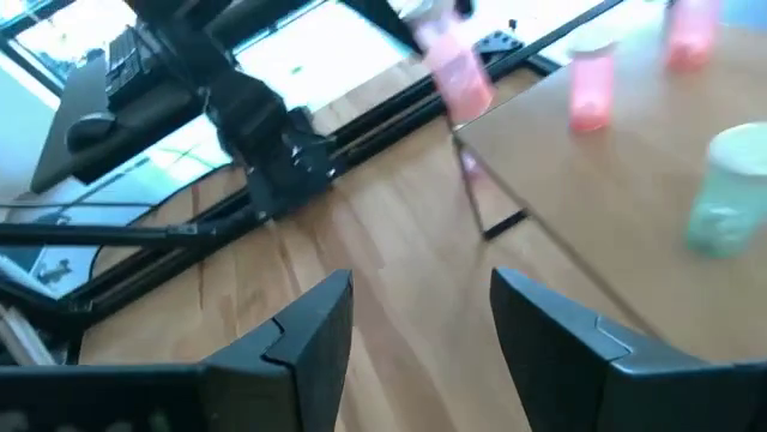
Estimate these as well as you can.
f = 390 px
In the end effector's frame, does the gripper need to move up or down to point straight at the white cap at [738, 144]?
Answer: For pointing at the white cap at [738, 144], the required vertical shift in the gripper's own frame is up.
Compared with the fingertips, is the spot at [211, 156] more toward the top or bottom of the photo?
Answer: The spot at [211, 156] is nearer the top of the photo than the fingertips.
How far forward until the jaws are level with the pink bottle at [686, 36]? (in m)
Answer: About 0.179 m, forward only.
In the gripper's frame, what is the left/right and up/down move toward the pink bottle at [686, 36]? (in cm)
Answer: It's 18.0 cm to the right and 7.7 cm up.
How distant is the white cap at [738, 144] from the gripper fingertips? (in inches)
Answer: 5.5 in, roughly.
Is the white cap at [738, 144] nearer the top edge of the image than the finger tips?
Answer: Yes.
